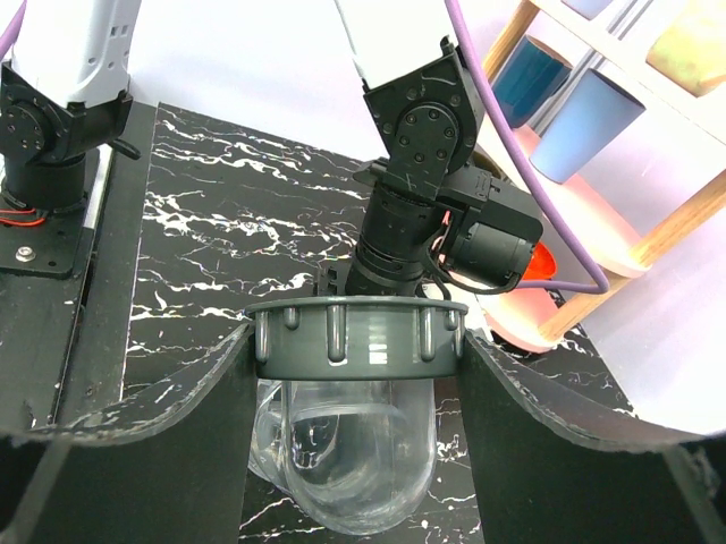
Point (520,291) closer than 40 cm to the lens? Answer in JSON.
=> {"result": false}
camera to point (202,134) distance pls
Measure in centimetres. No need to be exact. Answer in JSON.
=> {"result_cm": 64}
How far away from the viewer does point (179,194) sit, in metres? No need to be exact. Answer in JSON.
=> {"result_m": 0.54}
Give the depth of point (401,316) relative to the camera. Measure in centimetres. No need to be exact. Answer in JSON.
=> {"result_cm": 11}
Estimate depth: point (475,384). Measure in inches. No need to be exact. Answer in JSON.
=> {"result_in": 5}
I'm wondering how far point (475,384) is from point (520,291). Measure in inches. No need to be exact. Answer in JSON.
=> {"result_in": 24}
